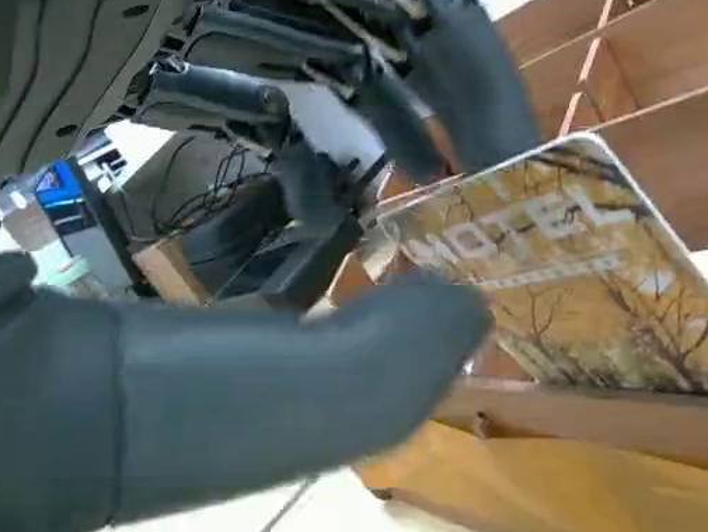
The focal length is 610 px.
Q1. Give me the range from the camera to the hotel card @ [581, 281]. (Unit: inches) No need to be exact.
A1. Estimated at 4 in.

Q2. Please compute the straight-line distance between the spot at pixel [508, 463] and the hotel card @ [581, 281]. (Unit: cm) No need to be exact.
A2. 7 cm

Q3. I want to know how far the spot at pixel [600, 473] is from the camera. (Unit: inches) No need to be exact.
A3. Approximately 5 in.

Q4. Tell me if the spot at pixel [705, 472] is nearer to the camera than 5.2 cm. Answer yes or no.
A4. No

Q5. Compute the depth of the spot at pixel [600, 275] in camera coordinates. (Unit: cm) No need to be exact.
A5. It's roughly 9 cm from the lens.

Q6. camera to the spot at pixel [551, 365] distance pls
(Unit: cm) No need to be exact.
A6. I'd estimate 12 cm.

